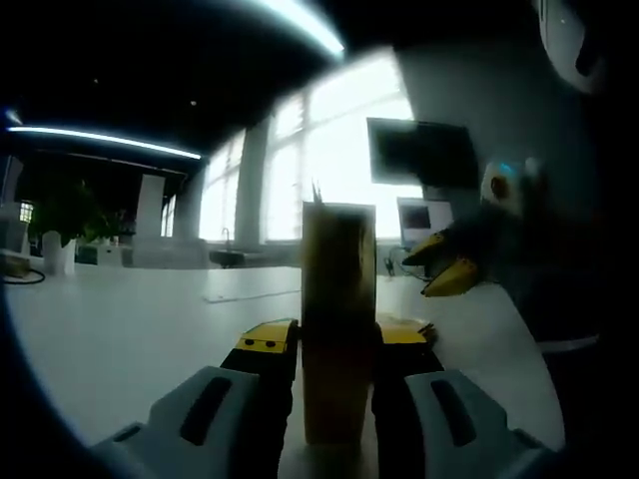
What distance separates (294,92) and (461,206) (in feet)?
8.85

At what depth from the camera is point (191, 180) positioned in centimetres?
479.3

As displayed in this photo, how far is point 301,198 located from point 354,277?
2.14 m

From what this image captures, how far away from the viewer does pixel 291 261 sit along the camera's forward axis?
2.03m

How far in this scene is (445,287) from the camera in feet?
0.56

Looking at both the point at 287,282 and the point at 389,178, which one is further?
the point at 389,178

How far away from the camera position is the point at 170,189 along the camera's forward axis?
4.87m

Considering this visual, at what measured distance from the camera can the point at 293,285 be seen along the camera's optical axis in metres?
0.72

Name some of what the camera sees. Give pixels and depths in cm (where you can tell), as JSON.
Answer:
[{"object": "mask box", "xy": [336, 328], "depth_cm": 10.1}, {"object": "small screen", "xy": [424, 220], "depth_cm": 108.1}, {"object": "white table", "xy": [121, 328]}, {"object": "dark monitor", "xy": [420, 150], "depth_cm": 104.5}]

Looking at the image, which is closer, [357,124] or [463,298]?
[463,298]

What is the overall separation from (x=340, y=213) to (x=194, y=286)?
625 millimetres

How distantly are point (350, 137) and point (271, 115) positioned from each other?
1.69m

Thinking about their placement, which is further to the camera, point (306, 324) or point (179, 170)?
point (179, 170)

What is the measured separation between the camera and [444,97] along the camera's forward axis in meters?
1.25

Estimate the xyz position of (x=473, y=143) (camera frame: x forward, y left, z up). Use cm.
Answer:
(109.8, -104.0, 64.7)

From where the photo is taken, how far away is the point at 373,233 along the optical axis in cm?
10.6

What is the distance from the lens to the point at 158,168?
4.02 meters

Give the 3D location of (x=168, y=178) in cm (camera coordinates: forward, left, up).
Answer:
(469.8, 448.3, 166.4)
